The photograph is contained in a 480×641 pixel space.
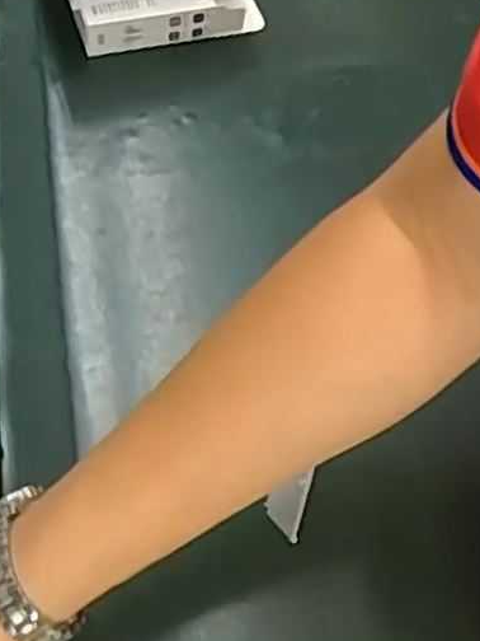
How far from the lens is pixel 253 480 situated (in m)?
0.325

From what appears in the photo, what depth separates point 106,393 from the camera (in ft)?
1.494

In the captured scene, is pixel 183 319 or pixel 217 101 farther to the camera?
pixel 217 101

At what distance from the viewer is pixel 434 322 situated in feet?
1.050

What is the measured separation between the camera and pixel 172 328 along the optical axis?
0.484 meters

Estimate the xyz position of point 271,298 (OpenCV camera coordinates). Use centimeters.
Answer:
(1.2, -0.9, 32.9)

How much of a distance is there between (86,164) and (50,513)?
0.920 ft

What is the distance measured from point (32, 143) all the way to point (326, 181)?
19.1 centimetres

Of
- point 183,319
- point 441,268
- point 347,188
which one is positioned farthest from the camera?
point 347,188

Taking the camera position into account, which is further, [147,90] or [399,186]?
[147,90]

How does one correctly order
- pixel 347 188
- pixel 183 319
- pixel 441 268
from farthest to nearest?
pixel 347 188 > pixel 183 319 > pixel 441 268

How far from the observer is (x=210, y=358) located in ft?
1.063

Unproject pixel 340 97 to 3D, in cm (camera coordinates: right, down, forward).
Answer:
(7.1, -15.8, 59.4)

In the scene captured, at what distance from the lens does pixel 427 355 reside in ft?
1.070

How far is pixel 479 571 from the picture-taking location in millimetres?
494

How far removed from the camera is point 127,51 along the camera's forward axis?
1.944 ft

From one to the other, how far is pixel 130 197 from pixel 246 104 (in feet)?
0.376

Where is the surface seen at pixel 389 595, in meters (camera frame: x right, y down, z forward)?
(0.083, 0.154, 0.496)

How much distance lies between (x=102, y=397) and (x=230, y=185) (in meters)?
0.168

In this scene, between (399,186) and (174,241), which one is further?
(174,241)

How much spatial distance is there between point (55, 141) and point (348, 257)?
11.31 inches

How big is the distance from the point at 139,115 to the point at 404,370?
1.023ft

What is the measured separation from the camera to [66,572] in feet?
0.989
